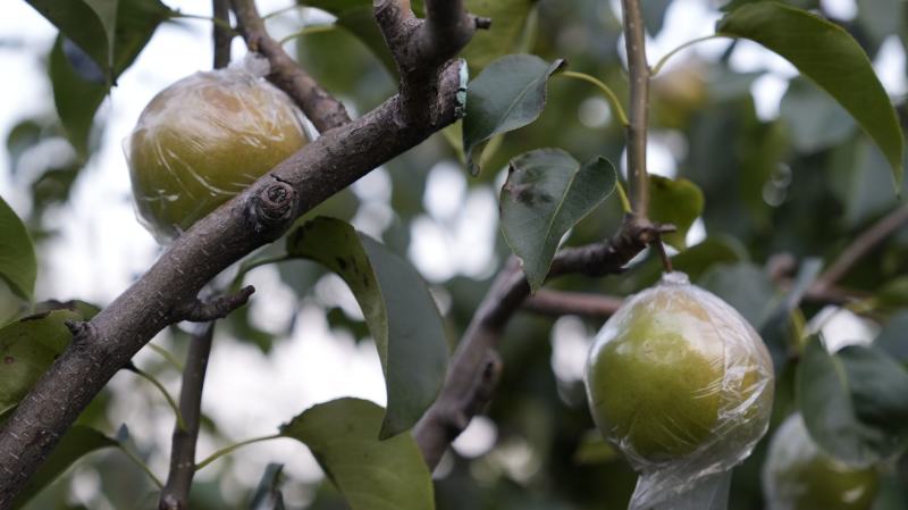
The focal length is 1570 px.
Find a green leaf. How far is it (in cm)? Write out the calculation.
Pixel: (385, 312)
Opposite edges: (324, 217), (433, 401)
Span in the image = √((433 − 324)² + (401 − 217)²) = 214 px
Real span ≈ 8.9 cm
Distance = focal length × real span ÷ span in the image = 1570 × 8.9 ÷ 214 = 65.3 cm
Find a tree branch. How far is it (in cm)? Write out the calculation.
Pixel: (493, 323)
Opposite edges: (413, 434), (629, 216)
Span in the image = √((629 − 413)² + (434 − 216)²) = 307 px
Real span ≈ 15.0 cm
Distance = focal length × real span ÷ span in the image = 1570 × 15.0 ÷ 307 = 76.7 cm
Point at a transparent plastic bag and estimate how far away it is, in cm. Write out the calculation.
Pixel: (209, 143)
Opposite edges: (136, 205), (275, 86)
Span in the image = √((275 − 136)² + (205 − 86)²) = 183 px
Real span ≈ 7.5 cm
Distance = focal length × real span ÷ span in the image = 1570 × 7.5 ÷ 183 = 64.3 cm
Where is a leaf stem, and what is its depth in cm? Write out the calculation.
Pixel: (234, 449)
Opposite edges: (195, 465), (280, 434)
Span in the image = √((280 − 195)² + (465 − 434)²) = 90 px
Real span ≈ 3.9 cm
Distance = focal length × real span ÷ span in the image = 1570 × 3.9 ÷ 90 = 68.0 cm
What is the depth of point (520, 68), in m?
0.636
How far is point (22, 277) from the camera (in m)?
0.654
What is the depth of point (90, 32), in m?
0.670
